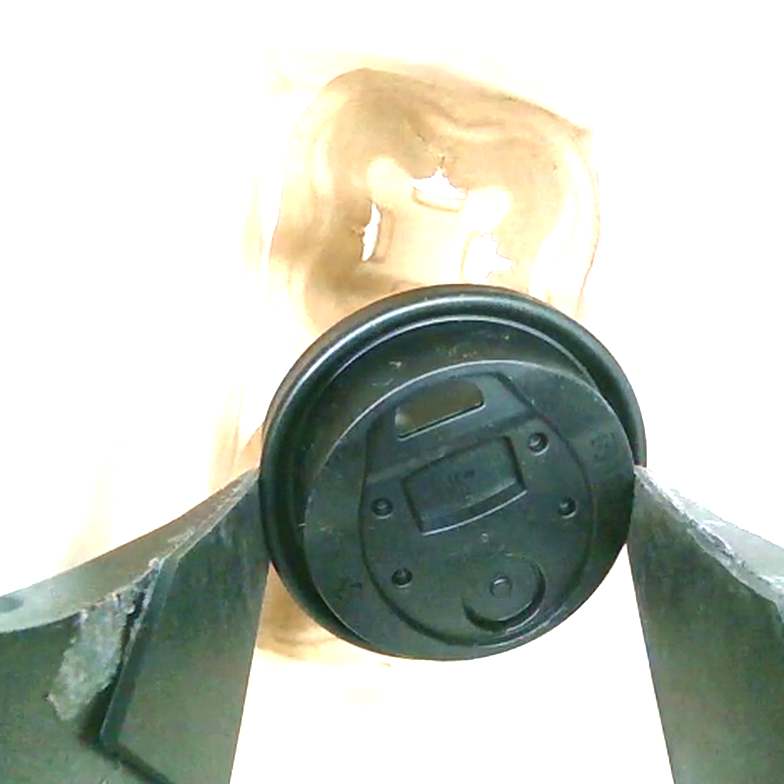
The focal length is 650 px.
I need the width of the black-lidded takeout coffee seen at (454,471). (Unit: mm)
79 mm.
